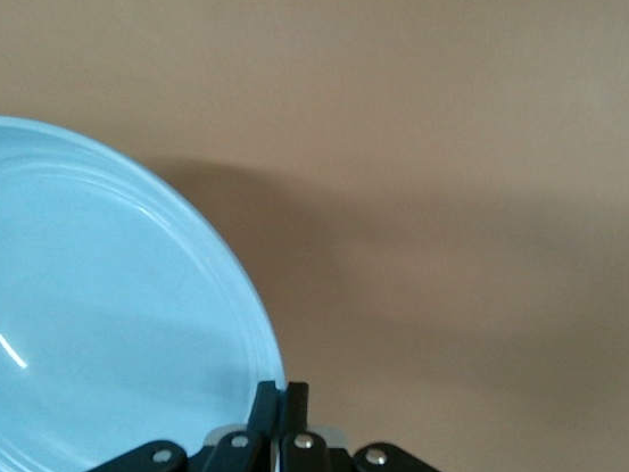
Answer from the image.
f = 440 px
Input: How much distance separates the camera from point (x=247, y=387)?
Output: about 16.9 centimetres
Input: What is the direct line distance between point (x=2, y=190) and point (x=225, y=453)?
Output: about 12.4 centimetres
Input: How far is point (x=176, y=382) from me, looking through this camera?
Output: about 17.4 centimetres
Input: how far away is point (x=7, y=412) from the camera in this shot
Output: about 18.3 centimetres
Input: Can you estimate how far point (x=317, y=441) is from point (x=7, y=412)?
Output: about 14.9 centimetres
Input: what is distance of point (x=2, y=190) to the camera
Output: about 15.7 centimetres
